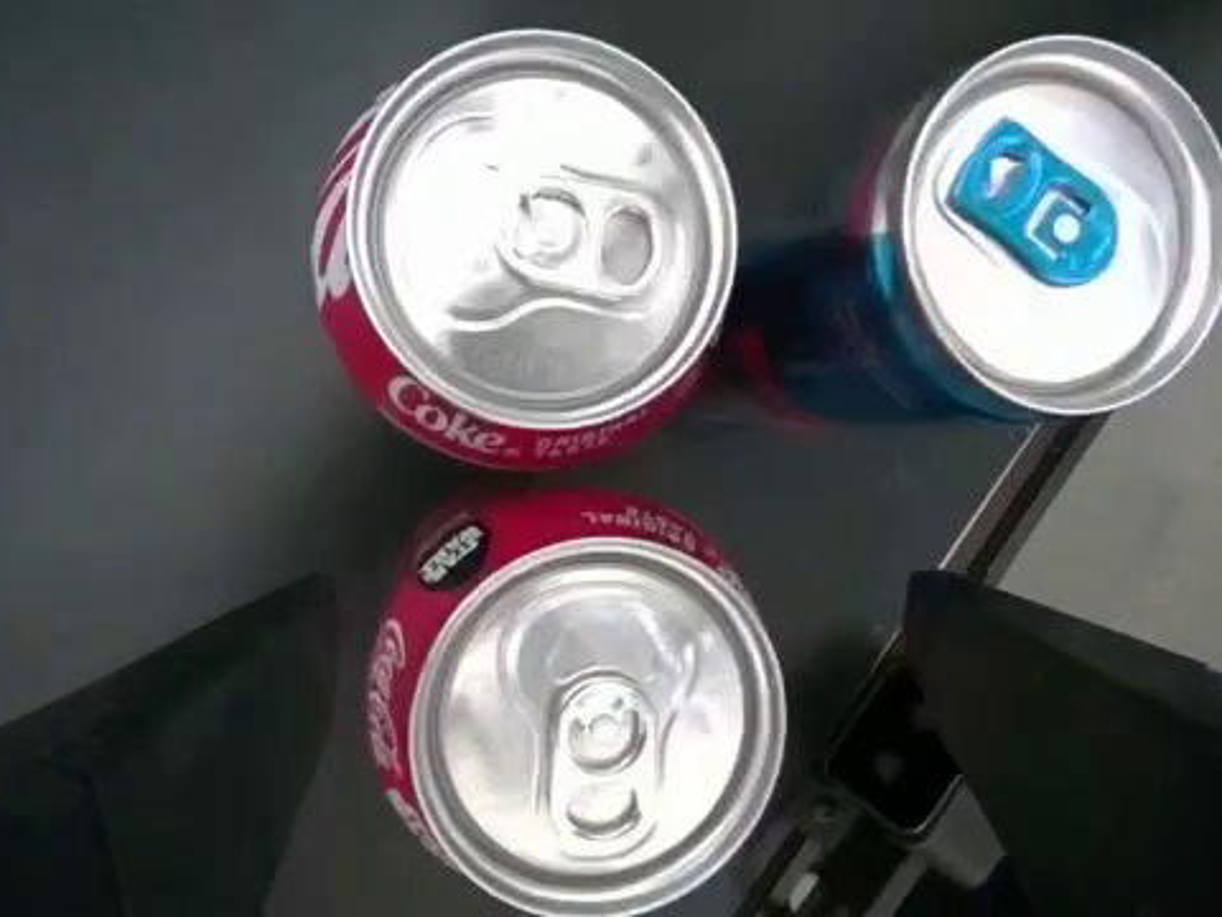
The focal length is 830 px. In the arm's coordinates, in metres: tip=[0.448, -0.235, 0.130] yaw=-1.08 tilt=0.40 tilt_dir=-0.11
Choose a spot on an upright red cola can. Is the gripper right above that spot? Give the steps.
Upright red cola can: pixel (579, 701)
Spot straight below the gripper: (601, 599)
Offset right in the image ≈ -0.003 m
Offset up in the image ≈ -0.014 m
Image right, in the arm's axes = (cos(yaw), sin(yaw)) = (cos(-1.08), sin(-1.08)) = (0.471, -0.882)
Image up, in the arm's axes = (-sin(yaw), cos(yaw)) = (0.882, 0.471)
Move = offset right × image right + offset up × image up = -0.003 × (0.471, -0.882) + (-0.014) × (0.882, 0.471) = (-0.014, -0.004) m
Goal = tip + move = (0.448, -0.235) + (-0.014, -0.004) = (0.434, -0.239) m
Distance to move = √((-0.014)² + (-0.004)²) = 0.015 m
Lined up (within 0.02 m)? 0.015 < 0.02, so yes
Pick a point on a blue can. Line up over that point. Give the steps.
Blue can: pixel (1050, 230)
Spot straight below the gripper: (601, 599)
Offset right in the image ≈ 0.061 m
Offset up in the image ≈ 0.052 m
Image right, in the arm's axes = (cos(yaw), sin(yaw)) = (cos(-1.08), sin(-1.08)) = (0.471, -0.882)
Image up, in the arm's axes = (-sin(yaw), cos(yaw)) = (0.882, 0.471)
Move = offset right × image right + offset up × image up = 0.061 × (0.471, -0.882) + 0.052 × (0.882, 0.471) = (0.075, -0.029) m
Goal = tip + move = (0.448, -0.235) + (0.075, -0.029) = (0.523, -0.264) m
Distance to move = √(0.075² + (-0.029)²) = 0.080 m
Already lined up (within 0.02 m)? 0.080 ≥ 0.02, so no
